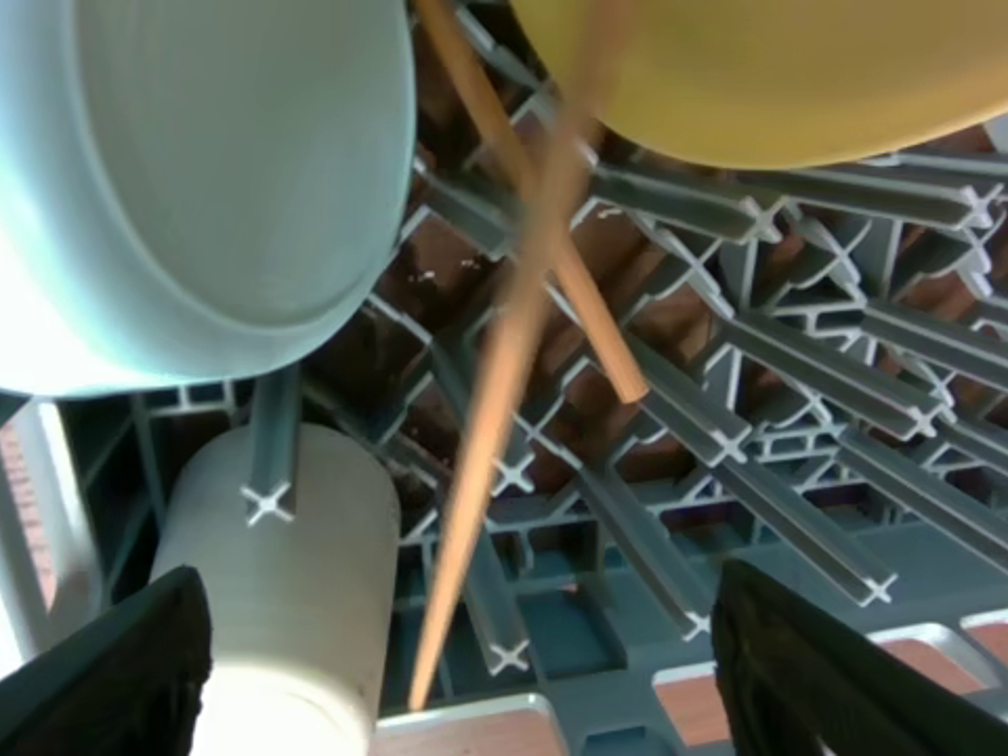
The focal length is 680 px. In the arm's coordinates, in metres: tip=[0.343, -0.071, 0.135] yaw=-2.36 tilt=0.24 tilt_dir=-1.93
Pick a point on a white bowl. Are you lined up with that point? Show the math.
White bowl: at (97, 175)
Spot straight below the gripper: (356, 342)
Offset right in the picture ~ -0.041 m
Offset up in the picture ~ 0.060 m
Picture right, in the arm's axes = (cos(yaw), sin(yaw)) = (cos(-2.36), sin(-2.36)) = (-0.710, -0.704)
Picture up, in the arm's axes = (-sin(yaw), cos(yaw)) = (0.704, -0.710)
Move = offset right * picture right + offset up * picture up = -0.041 * (-0.710, -0.704) + 0.060 * (0.704, -0.710) = (0.071, -0.014) m
New position = tip + move = (0.343, -0.071) + (0.071, -0.014) = (0.414, -0.085) m
Distance to move = sqrt(0.071**2 + (-0.014)**2) = 0.072 m
Lined up (within 0.02 m)? 0.072 >= 0.02, so no
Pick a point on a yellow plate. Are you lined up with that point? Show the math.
Yellow plate: at (763, 82)
Spot straight below the gripper: (356, 342)
Offset right in the picture ~ 0.064 m
Offset up in the picture ~ 0.074 m
Picture right, in the arm's axes = (cos(yaw), sin(yaw)) = (cos(-2.36), sin(-2.36)) = (-0.710, -0.704)
Picture up, in the arm's axes = (-sin(yaw), cos(yaw)) = (0.704, -0.710)
Move = offset right * picture right + offset up * picture up = 0.064 * (-0.710, -0.704) + 0.074 * (0.704, -0.710) = (0.007, -0.098) m
New position = tip + move = (0.343, -0.071) + (0.007, -0.098) = (0.350, -0.169) m
Distance to move = sqrt(0.007**2 + (-0.098)**2) = 0.098 m
Lined up (within 0.02 m)? 0.098 >= 0.02, so no
